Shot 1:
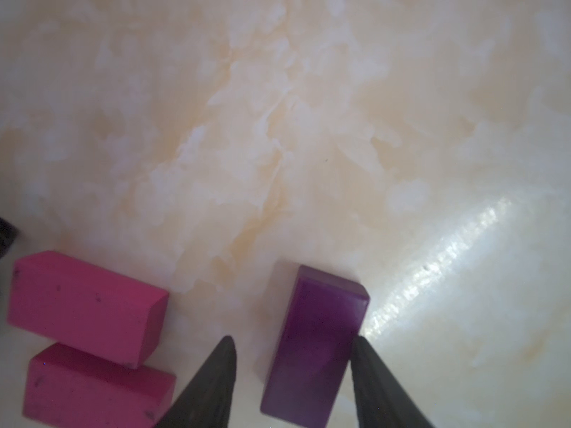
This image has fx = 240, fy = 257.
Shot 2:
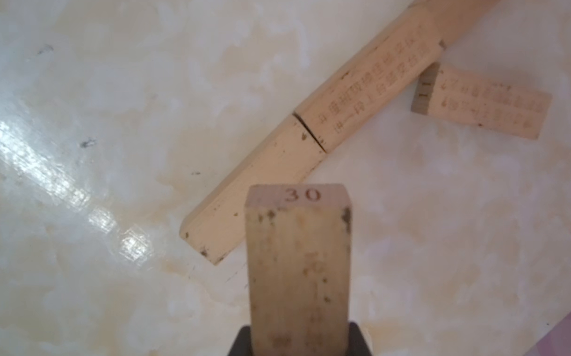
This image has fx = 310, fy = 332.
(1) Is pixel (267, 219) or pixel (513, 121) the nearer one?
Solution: Pixel (267, 219).
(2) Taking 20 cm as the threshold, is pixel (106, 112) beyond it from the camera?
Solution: Nope.
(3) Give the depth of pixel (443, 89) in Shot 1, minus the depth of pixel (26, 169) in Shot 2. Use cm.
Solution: -4.7 cm.
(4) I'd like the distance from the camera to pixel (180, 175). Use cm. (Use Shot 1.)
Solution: 10.8 cm.
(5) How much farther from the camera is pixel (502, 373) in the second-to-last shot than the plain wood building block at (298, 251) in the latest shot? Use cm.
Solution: 3.3 cm.
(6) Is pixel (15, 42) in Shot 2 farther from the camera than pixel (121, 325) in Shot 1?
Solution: Yep.
